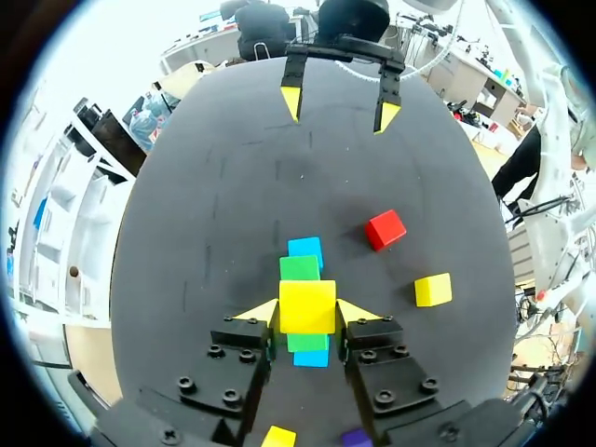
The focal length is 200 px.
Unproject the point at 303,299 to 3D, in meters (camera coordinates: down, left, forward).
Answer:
(0.039, 0.002, 0.102)

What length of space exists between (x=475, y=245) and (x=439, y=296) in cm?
12.4

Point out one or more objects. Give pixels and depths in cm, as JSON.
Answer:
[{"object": "yellow cube", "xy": [307, 304], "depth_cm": 10.1}]

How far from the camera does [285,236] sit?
0.220 m

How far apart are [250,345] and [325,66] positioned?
1.856 ft

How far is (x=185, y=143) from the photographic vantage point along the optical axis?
0.292 meters

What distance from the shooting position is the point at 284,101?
316 millimetres

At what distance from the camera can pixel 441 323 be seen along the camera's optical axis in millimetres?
173

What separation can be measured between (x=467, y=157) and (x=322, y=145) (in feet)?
0.918

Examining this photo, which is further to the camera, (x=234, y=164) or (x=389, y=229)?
(x=234, y=164)

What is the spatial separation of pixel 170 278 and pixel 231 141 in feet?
0.751

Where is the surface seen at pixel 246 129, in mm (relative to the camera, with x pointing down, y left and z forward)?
(-165, 102, 290)

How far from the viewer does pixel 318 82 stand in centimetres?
34.3

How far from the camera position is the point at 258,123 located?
29.5cm

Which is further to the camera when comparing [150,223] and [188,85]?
[188,85]

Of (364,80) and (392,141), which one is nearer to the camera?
(392,141)

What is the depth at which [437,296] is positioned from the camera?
15.8cm

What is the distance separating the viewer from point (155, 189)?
0.258 meters
